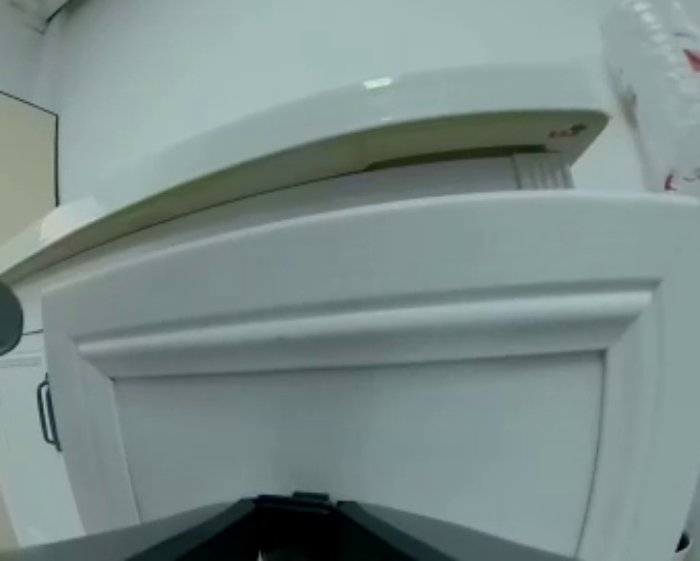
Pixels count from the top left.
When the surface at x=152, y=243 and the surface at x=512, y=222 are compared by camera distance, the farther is the surface at x=152, y=243.
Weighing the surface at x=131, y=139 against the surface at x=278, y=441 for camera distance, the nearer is the surface at x=278, y=441.
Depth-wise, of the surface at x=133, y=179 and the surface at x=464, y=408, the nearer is the surface at x=464, y=408.
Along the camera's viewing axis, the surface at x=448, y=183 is 27.0 cm out.
